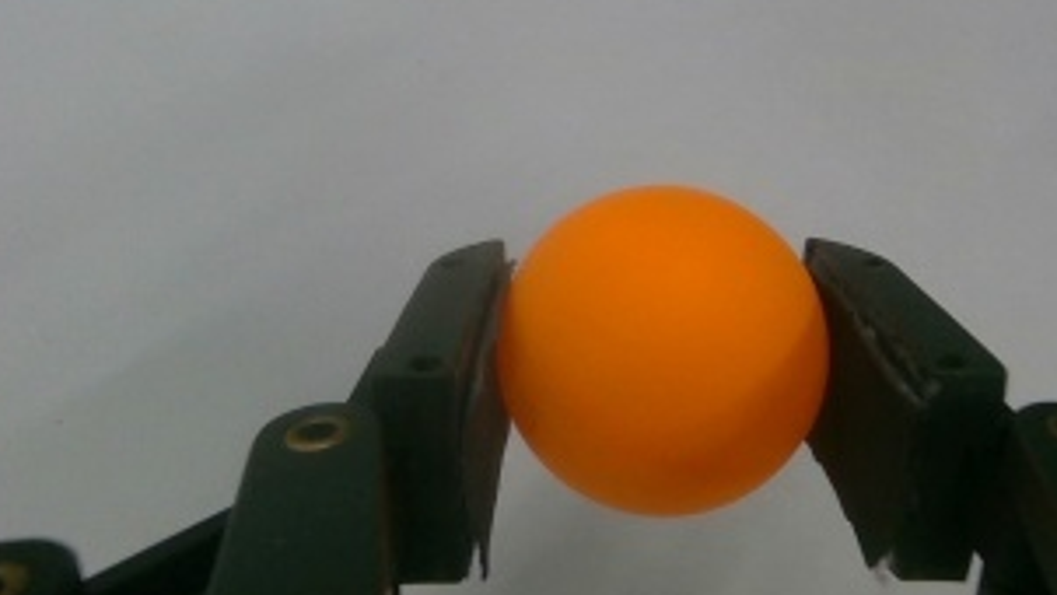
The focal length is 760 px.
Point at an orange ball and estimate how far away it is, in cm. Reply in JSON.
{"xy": [666, 330], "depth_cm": 6.9}
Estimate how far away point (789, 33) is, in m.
0.245
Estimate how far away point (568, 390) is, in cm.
7.4
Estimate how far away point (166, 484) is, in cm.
14.3
